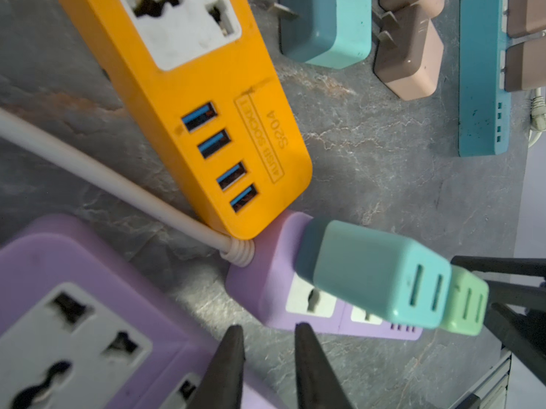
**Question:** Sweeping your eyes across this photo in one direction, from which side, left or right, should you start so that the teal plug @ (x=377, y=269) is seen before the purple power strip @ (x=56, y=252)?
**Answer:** Right.

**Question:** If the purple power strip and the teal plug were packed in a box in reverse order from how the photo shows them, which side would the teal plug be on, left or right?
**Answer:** Left.

